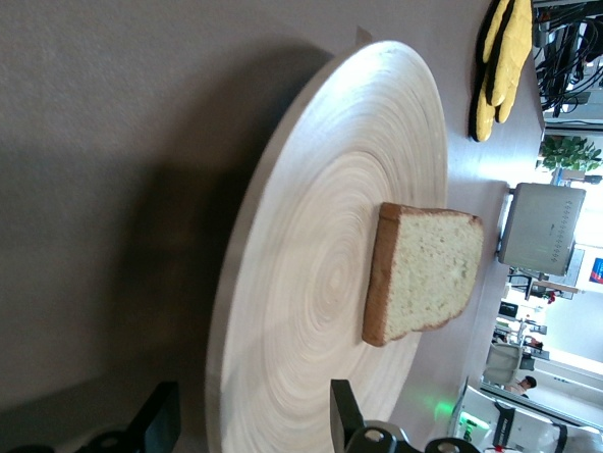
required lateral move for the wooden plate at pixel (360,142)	Right
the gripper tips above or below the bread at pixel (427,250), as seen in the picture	Below
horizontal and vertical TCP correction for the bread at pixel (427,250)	Right 13.2 cm / up 4.7 cm
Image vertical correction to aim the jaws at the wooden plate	Up
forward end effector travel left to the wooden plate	8.9 cm
